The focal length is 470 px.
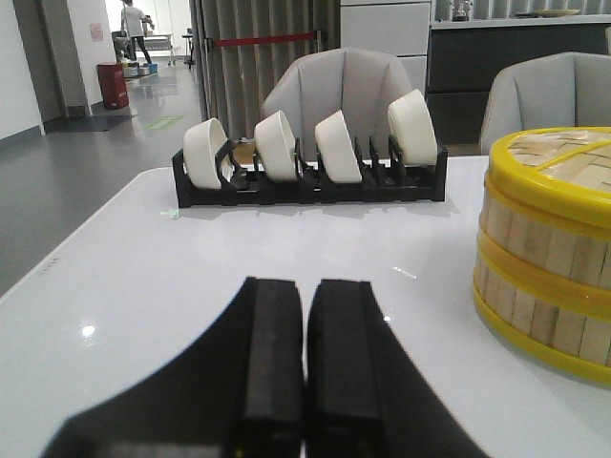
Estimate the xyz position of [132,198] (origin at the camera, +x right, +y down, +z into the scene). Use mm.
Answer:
(-281, -14, 759)

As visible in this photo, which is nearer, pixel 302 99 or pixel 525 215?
pixel 525 215

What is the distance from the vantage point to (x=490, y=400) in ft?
1.110

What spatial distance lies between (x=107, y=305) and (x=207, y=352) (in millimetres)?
429

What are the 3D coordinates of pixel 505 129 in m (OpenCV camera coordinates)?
(0.412, -0.162, 0.974)

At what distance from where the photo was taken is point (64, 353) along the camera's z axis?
40.4 centimetres

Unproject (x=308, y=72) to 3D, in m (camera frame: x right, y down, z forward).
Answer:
(0.008, -0.428, 1.479)

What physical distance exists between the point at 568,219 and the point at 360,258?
0.826ft

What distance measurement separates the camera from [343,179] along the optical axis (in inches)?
27.39

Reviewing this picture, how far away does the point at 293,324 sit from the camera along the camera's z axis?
103mm

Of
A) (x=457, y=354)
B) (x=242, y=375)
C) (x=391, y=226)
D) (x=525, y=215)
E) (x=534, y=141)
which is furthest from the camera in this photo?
(x=391, y=226)

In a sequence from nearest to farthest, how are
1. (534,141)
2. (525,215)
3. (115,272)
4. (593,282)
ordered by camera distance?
1. (593,282)
2. (525,215)
3. (534,141)
4. (115,272)

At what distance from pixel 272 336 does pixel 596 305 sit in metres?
0.316

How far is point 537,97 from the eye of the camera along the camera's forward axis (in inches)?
40.33

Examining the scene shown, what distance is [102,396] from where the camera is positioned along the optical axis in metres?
0.356

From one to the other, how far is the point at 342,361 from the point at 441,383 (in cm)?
30.1

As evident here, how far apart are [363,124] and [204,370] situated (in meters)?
1.425

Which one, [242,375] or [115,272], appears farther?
[115,272]

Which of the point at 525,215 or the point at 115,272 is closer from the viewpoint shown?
the point at 525,215

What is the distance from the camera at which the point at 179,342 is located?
0.412m

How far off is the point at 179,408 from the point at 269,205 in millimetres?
634

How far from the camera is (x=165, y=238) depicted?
61.6 cm

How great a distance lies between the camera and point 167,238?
0.615 meters
